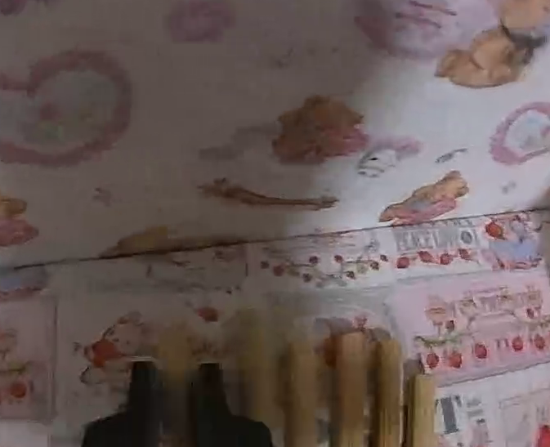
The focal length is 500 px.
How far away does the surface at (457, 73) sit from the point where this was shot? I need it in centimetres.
10.1 centimetres

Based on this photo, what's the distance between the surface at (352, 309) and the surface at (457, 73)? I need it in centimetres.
7.6 centimetres

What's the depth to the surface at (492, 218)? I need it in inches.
7.0 inches

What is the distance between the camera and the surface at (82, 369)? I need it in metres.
0.122 metres

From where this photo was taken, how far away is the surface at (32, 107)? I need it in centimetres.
8.1 centimetres

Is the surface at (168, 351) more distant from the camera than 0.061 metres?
yes

